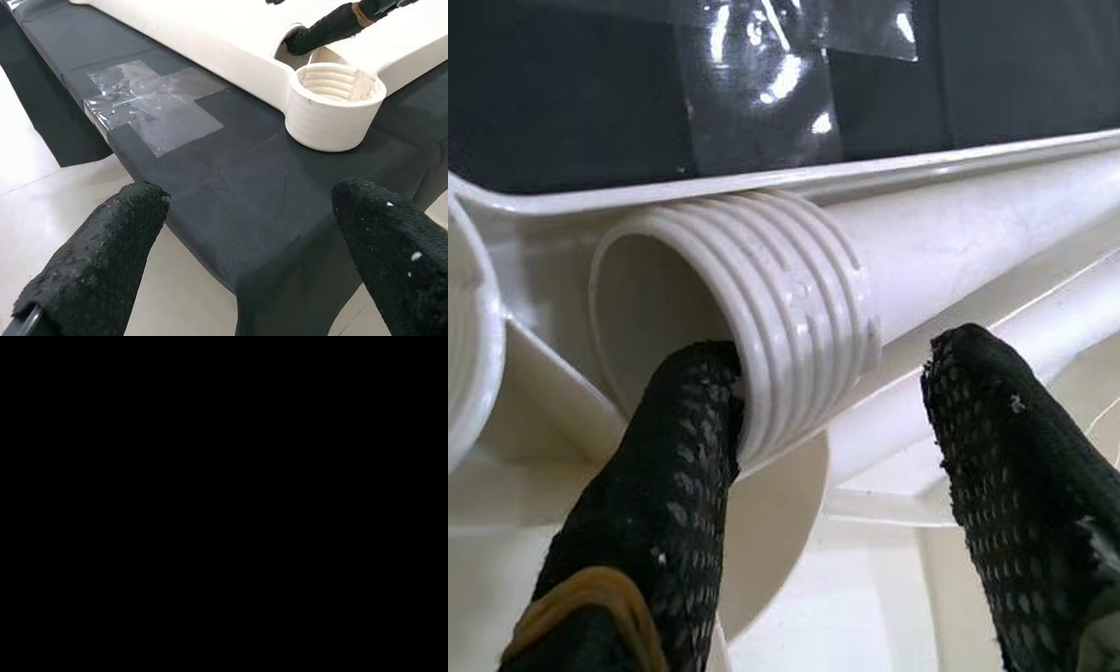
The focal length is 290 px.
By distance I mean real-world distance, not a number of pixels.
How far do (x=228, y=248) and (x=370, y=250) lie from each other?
85 mm

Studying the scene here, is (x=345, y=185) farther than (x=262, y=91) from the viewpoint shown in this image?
No

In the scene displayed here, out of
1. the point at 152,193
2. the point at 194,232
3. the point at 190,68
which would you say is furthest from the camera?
the point at 190,68

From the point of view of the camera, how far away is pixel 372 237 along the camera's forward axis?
7.8cm

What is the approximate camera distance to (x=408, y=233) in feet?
0.215

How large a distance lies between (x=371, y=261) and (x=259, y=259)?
0.077m

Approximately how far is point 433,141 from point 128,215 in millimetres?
243

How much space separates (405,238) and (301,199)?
0.113 metres

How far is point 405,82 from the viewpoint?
0.902 feet

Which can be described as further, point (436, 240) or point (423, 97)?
point (423, 97)

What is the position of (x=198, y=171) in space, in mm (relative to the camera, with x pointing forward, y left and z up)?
(194, 19, -2)

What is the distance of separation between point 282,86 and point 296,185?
91 millimetres

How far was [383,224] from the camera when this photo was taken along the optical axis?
74 millimetres

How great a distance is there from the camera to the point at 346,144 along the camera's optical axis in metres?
0.207

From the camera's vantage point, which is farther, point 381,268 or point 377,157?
point 377,157

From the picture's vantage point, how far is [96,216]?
0.072 m

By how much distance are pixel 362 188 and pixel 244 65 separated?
20.1cm

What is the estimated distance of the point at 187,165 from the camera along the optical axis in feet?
0.652

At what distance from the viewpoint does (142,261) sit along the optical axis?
8.4 cm

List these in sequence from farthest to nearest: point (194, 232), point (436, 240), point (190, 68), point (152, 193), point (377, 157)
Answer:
point (190, 68) → point (377, 157) → point (194, 232) → point (152, 193) → point (436, 240)

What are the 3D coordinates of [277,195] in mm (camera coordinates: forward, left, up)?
(180, -32, -17)

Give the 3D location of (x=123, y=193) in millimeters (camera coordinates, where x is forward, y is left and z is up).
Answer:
(83, 30, -7)

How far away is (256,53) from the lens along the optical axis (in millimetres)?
247
